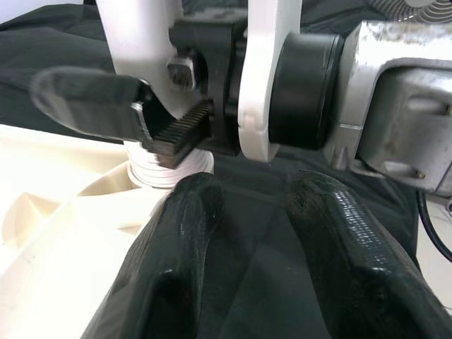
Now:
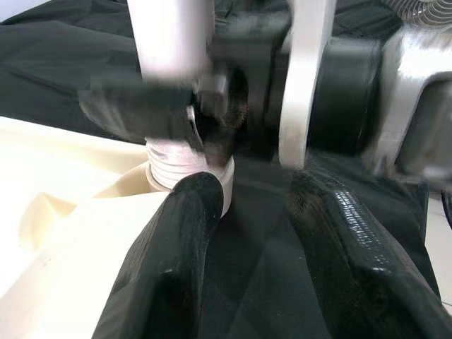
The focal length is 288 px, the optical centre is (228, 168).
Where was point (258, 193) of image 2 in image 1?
[247, 201]
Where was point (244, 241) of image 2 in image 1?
[232, 250]
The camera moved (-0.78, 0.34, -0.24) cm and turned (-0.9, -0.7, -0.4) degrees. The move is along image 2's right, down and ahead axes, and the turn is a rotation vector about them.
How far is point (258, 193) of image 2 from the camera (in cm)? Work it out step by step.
Same point in image 1: (247, 201)
Lens distortion: small
With the camera's turn undone = (247, 201) rotated by (0.9, 0.7, 0.4) degrees = (250, 197)
Disparity in x = 250 - 258 = -8 px, too small to triangulate
Estimated depth ≈ 28.8 cm
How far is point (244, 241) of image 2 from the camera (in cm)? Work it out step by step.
Same point in image 1: (232, 250)
Lens distortion: small
With the camera's turn undone = (232, 250) rotated by (0.9, 0.7, 0.4) degrees = (235, 245)
Disparity in x = 235 - 244 = -9 px, too small to triangulate
Estimated depth ≈ 24.8 cm
